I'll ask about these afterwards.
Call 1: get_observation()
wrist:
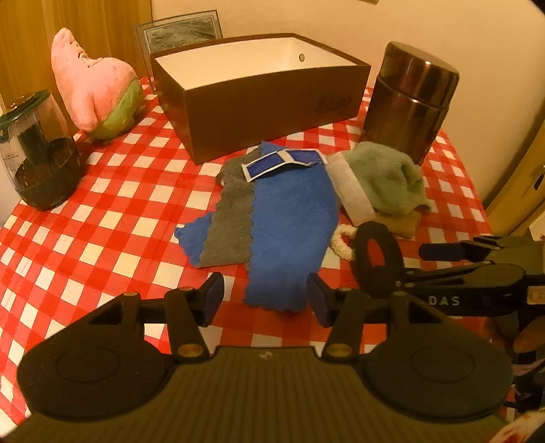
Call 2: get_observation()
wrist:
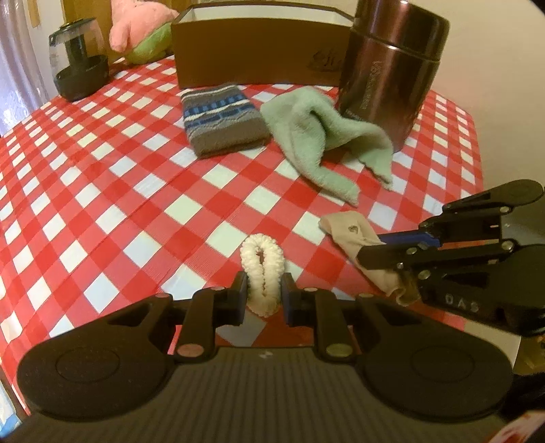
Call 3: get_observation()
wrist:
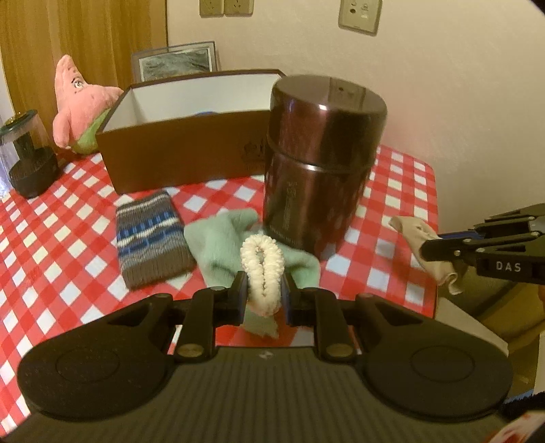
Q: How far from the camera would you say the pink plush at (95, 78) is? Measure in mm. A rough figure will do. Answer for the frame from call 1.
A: about 297 mm
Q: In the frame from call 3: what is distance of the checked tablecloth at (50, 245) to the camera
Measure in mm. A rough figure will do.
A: about 289 mm
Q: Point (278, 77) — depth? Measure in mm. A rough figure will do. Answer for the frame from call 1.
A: about 303 mm
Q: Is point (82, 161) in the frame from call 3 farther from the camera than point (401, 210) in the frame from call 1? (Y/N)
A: Y
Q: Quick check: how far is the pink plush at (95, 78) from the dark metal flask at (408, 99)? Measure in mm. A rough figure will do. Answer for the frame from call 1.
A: about 455 mm
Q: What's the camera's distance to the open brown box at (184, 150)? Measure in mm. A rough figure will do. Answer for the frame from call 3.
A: about 344 mm
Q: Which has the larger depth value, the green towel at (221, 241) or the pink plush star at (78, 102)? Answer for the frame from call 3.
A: the pink plush star
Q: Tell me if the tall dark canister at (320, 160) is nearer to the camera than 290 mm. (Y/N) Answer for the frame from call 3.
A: Y
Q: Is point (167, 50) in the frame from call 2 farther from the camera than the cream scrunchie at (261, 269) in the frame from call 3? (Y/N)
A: Y
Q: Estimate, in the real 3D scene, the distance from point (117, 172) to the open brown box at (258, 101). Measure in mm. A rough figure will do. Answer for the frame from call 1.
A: about 230 mm
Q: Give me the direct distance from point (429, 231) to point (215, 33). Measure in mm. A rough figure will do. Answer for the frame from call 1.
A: about 624 mm
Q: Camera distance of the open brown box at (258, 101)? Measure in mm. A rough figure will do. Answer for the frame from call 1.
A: about 319 mm
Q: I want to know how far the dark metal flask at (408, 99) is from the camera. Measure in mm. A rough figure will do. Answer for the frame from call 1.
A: about 250 mm
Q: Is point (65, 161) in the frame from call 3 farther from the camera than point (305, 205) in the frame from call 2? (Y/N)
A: Y
